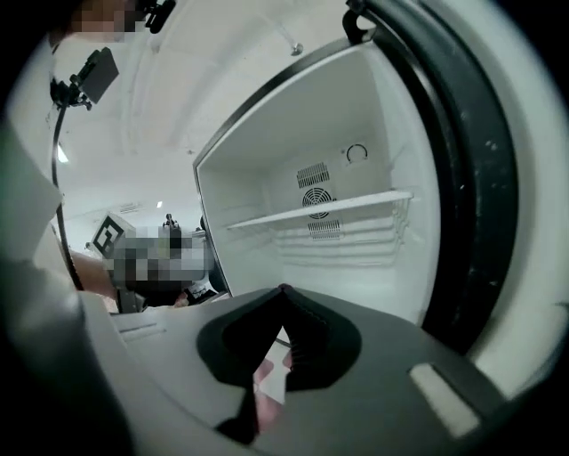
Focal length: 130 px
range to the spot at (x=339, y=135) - 24.4 cm
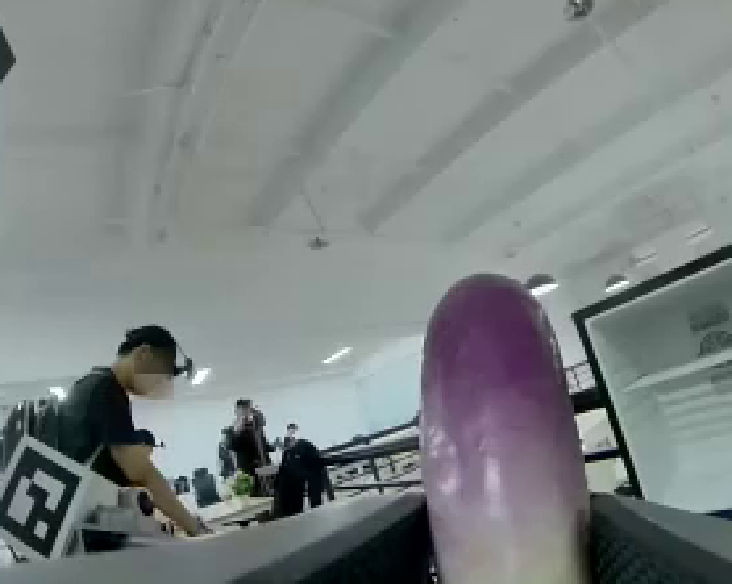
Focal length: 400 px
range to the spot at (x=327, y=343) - 565.7 cm
